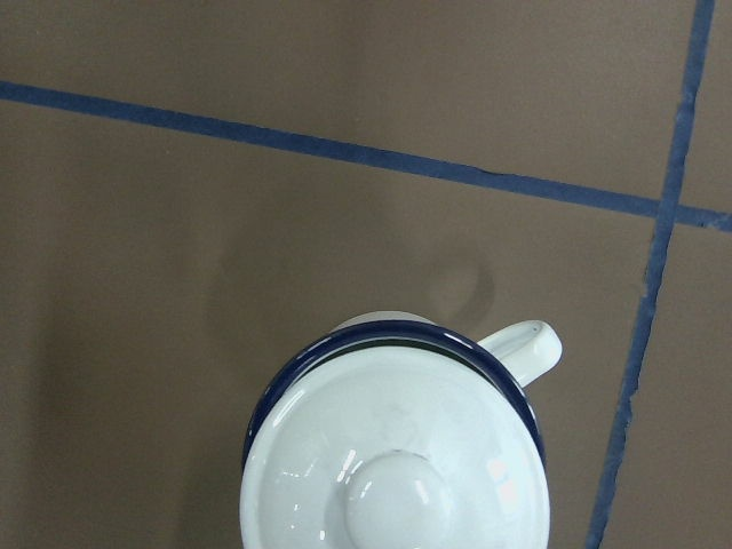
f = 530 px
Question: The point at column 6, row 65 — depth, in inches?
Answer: It's roughly 11.2 in from the lens.

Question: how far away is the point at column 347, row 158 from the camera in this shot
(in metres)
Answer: Maybe 0.284 m.

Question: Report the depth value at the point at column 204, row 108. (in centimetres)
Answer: 28.4 cm, roughly.

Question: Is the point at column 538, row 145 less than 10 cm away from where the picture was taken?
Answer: no

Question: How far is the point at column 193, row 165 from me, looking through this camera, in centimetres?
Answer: Looks like 28.6 cm.

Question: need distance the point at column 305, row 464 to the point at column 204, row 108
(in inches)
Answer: Best guess: 8.1 in.

